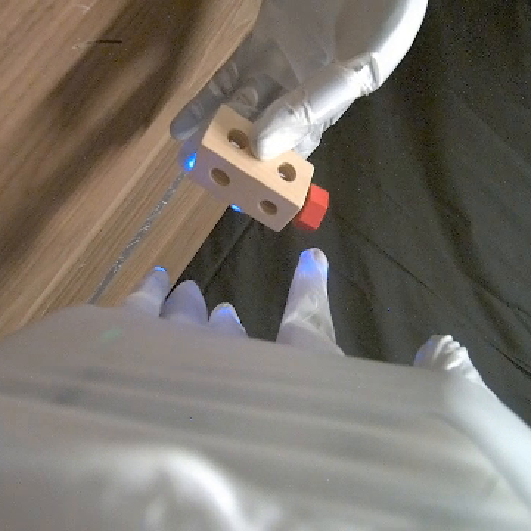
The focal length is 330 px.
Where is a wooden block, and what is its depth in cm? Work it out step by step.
Position in the image: (261, 185)
Edge pixels: (202, 138), (301, 206)
Span in pixels = sqrt((301 - 202)^2 + (206 - 138)^2) = 120 px
Actual span ≈ 6.3 cm
Distance = focal length * actual span / span in pixels = 330 * 6.3 / 120 = 17.3 cm
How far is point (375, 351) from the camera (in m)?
0.673
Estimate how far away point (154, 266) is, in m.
0.483
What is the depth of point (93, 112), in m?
0.219
